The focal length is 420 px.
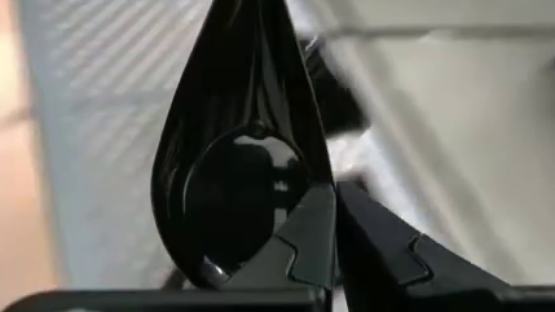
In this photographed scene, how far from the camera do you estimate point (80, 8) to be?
293mm

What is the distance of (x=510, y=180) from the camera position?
6.461ft

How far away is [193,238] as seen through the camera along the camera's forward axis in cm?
12.7

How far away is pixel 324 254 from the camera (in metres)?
0.07

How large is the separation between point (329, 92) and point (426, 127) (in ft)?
5.85

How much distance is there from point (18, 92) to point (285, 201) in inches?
15.34

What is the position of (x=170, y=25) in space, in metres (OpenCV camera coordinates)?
(-0.080, -0.098, 0.315)

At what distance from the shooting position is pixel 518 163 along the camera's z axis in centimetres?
205.9

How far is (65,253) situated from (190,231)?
118 mm

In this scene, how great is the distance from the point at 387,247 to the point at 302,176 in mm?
50

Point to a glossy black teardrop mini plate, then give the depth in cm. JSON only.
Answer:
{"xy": [234, 96], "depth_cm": 11.5}

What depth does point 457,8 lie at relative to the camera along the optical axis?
2.67 metres

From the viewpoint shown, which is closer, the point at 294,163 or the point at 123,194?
the point at 294,163

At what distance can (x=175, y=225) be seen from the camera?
5.02 inches

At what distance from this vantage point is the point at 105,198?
9.19 inches

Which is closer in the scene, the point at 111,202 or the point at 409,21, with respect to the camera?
the point at 111,202

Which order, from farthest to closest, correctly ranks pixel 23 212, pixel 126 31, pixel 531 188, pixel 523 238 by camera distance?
pixel 531 188 > pixel 523 238 > pixel 23 212 > pixel 126 31

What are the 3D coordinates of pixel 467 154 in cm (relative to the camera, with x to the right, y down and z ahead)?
(90.9, -0.7, 195.4)
